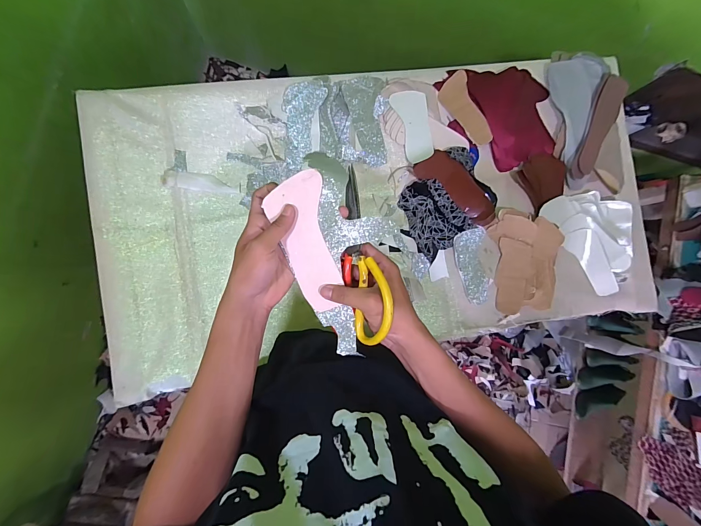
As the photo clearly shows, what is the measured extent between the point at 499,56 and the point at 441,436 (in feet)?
3.85

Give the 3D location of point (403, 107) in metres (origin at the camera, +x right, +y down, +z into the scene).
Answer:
(0.113, -0.334, 0.669)

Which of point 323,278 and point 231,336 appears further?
point 323,278

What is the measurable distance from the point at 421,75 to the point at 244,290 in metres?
0.65

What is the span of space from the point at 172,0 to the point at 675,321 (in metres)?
1.82

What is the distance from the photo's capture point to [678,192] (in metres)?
0.88

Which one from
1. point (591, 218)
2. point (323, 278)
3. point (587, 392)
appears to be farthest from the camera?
point (587, 392)

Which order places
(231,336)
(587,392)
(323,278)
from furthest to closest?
(587,392)
(323,278)
(231,336)

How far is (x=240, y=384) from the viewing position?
0.34 m

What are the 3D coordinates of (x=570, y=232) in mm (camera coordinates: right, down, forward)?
(507, -70, 714)

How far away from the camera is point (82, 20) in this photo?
0.75m

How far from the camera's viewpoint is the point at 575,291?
2.389 feet

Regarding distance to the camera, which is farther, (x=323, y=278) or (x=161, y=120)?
(x=161, y=120)

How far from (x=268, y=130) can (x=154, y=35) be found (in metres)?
0.77

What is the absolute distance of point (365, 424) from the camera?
0.29m

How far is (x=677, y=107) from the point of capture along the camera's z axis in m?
1.15

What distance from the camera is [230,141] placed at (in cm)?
64.7

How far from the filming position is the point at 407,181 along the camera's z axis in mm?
679

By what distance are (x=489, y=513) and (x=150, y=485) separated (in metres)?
0.31

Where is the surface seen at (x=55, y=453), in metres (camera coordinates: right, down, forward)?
(-0.946, 0.608, 0.994)

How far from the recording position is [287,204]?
0.35 m

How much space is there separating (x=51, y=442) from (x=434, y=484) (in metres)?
1.28

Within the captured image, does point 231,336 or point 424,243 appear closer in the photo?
point 231,336
